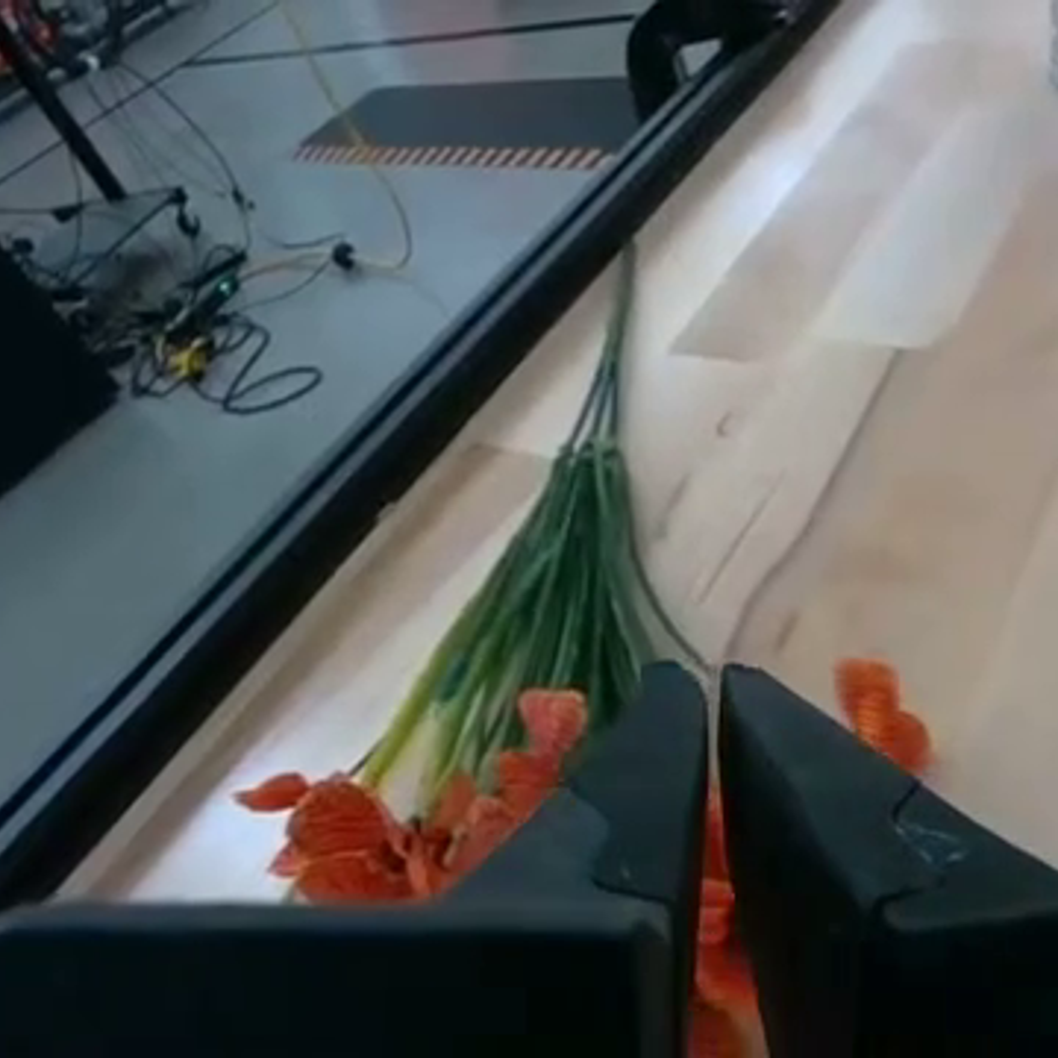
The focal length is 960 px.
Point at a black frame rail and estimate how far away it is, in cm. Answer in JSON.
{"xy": [24, 847], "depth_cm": 22.9}
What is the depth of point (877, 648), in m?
0.213
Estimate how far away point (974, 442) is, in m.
0.247
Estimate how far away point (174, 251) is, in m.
2.914
